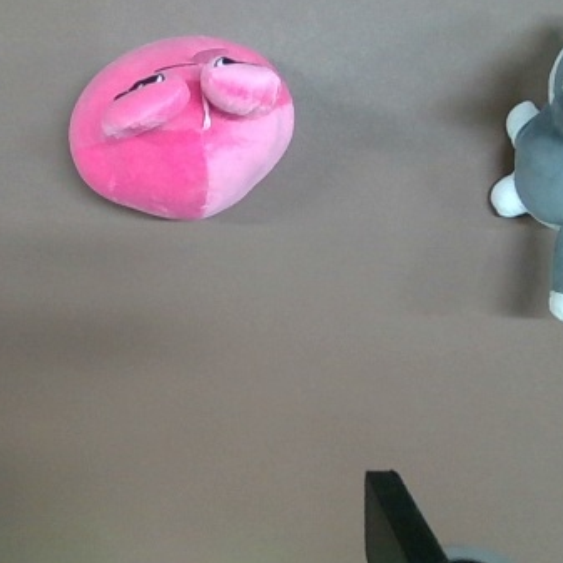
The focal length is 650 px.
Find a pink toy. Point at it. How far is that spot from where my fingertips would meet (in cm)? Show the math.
Where the fingertips would meet: pixel (175, 481), depth: about 16.4 cm
Pink toy: pixel (177, 127), depth: about 46.4 cm
Ahead = object depth - fingertip depth = 46.4 - 16.4 = 30.0 cm
Right of the fingertips: about -1.8 cm
Down from the fingertips: about -14.5 cm
Straight-line distance = sqrt(ahead^2 + right^2 + down^2) = sqrt(30.0^2 + (-1.8)^2 + (-14.5)^2) = 33.4 cm
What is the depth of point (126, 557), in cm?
69.9
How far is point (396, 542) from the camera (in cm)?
12.1
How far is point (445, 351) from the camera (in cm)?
67.2
